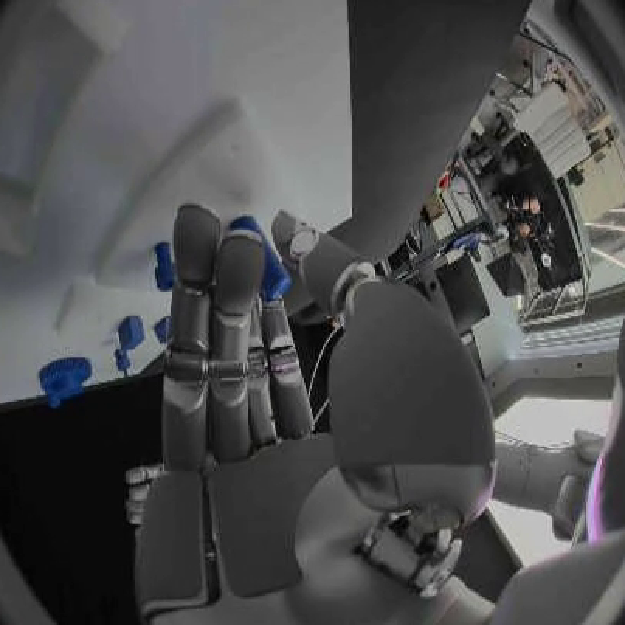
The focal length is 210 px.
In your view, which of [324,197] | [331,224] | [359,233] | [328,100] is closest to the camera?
[328,100]

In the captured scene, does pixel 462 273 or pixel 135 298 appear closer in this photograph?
pixel 135 298

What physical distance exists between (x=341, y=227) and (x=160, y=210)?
19.8 centimetres

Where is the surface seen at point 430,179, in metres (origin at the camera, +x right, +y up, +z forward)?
(0.150, 0.137, 0.221)

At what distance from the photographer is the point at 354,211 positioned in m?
0.219

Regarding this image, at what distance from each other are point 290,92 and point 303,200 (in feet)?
0.261

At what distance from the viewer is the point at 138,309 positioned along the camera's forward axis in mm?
138

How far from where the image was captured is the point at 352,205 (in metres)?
0.205

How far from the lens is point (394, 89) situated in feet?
0.295

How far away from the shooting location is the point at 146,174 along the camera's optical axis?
0.208ft

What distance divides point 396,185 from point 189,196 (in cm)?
20.4

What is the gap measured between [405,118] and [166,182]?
0.497 ft

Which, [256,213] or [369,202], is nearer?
[256,213]

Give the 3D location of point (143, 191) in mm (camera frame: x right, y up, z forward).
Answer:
(-74, 43, 68)

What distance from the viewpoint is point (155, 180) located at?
6.8 centimetres

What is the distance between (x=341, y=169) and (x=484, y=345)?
3885 millimetres

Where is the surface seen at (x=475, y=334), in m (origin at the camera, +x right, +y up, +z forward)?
(2.683, -0.283, 2.809)

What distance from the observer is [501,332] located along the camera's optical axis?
258.2cm

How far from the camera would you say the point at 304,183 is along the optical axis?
0.436 ft

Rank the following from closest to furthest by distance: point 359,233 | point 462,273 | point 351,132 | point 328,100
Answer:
point 328,100 < point 351,132 < point 359,233 < point 462,273

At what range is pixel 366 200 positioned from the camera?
20.8 centimetres

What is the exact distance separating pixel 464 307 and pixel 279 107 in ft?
3.984

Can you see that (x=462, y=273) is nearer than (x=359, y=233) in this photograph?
No
